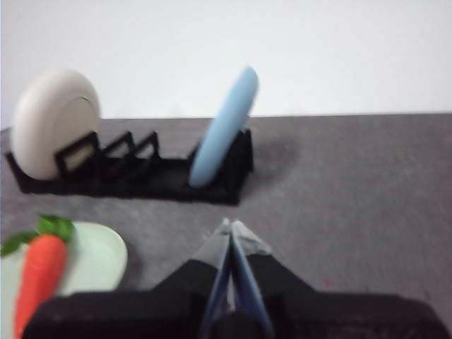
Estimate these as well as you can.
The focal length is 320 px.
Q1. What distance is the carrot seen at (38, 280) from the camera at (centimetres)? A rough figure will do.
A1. 33 centimetres

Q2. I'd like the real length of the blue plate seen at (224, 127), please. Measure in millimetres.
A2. 177 millimetres

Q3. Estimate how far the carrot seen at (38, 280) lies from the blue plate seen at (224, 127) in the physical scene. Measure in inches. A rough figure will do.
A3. 10 inches

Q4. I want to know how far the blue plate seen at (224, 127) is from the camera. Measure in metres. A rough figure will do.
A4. 0.39 metres

